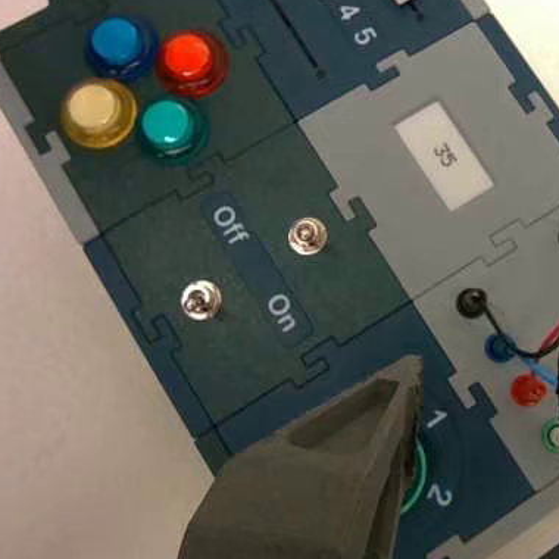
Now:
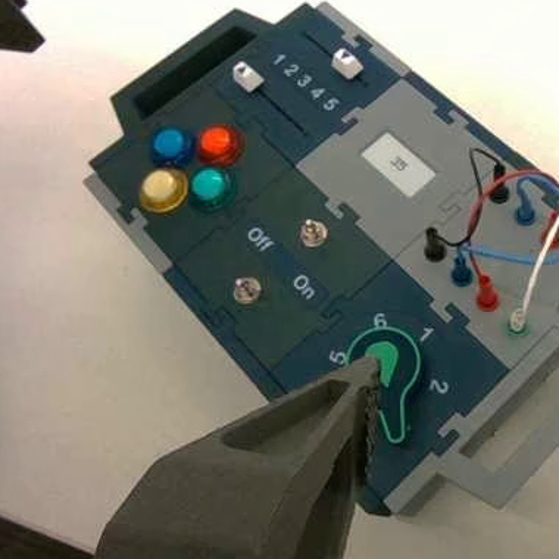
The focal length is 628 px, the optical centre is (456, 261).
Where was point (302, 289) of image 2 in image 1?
[279, 314]
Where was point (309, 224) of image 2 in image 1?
[304, 220]
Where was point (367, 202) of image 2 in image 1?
[390, 204]
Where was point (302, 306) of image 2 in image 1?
[275, 341]
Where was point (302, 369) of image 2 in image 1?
[260, 431]
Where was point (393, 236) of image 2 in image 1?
[418, 265]
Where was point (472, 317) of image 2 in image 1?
[502, 408]
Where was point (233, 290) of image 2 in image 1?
[181, 294]
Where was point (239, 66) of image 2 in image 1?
out of view
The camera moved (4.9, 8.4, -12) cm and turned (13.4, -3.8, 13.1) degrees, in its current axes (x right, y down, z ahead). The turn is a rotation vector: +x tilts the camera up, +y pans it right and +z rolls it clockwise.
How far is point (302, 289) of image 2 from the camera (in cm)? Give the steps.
Same point in image 1: (279, 314)
Lens distortion: small
Without the rotation = (279, 314) rotated by (-13.4, 3.8, -13.1) degrees = (349, 501)
Disparity in y = 501 − 289 = 212 px
Pixels from centre = 501 − 261 = 240 px
Depth = (focal length × move down − pixels from centre × move ahead) / disparity = (628 × 8.4 − 240 × (-12)) / 212 = (5275.2 − (-2880)) / 212 = 8155.2 / 212 = 38.5 cm
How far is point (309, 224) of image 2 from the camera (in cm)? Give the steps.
Same point in image 1: (304, 220)
Lens distortion: small
Without the rotation = (304, 220) rotated by (-13.4, 3.8, -13.1) degrees = (356, 398)
Disparity in y = 398 − 224 = 174 px
Pixels from centre = 398 − 261 = 137 px
Depth = (focal length × move down − pixels from centre × move ahead) / disparity = (628 × 8.4 − 137 × (-12)) / 174 = (5275.2 − (-1644)) / 174 = 6919.2 / 174 = 39.8 cm
